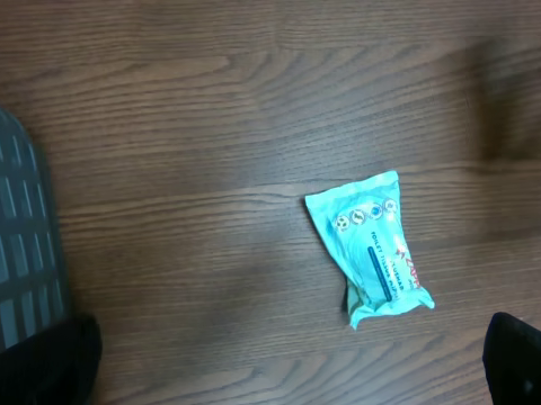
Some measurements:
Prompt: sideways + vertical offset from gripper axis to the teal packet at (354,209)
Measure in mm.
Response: right 60 mm / down 76 mm

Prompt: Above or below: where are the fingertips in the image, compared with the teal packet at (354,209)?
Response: below

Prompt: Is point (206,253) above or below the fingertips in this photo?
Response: above

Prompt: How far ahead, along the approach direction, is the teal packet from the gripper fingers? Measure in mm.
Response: 220 mm

